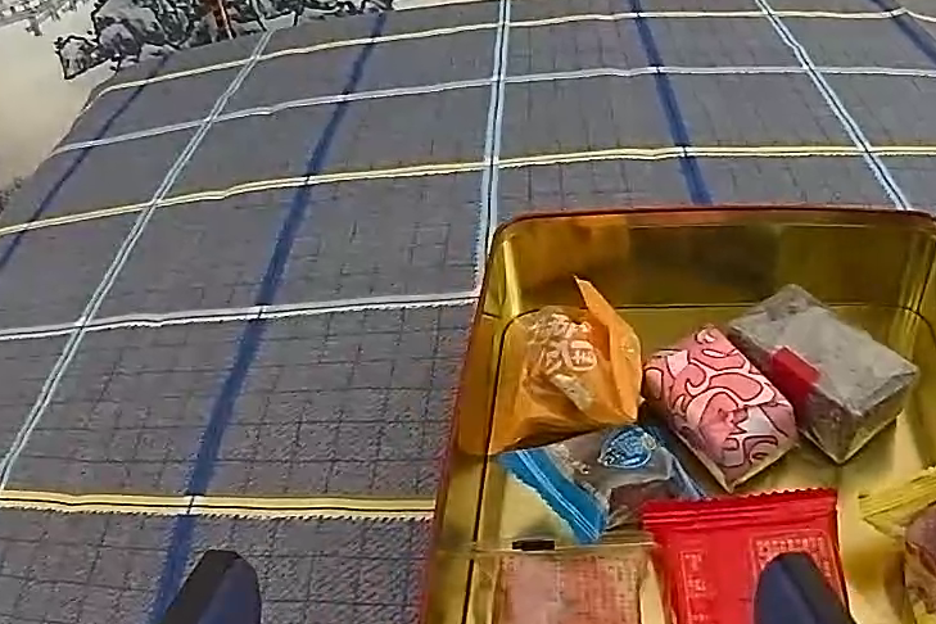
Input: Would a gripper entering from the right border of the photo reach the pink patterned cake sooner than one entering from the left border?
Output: yes
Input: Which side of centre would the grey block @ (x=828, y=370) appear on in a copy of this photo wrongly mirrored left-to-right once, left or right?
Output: left
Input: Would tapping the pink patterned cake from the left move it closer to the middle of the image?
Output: no
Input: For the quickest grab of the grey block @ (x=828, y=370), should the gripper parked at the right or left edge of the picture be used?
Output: right
